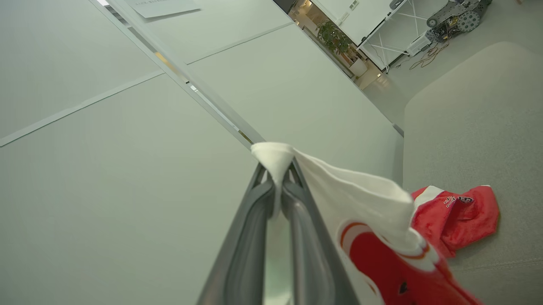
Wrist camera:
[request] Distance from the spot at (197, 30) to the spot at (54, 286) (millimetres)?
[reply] Best guess: 1038 millimetres.
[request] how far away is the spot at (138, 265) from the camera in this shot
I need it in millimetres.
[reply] Depth: 427 millimetres.
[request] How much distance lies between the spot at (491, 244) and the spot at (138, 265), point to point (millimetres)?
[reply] Looks like 734 millimetres.
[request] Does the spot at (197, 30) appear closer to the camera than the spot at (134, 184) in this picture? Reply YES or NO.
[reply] NO
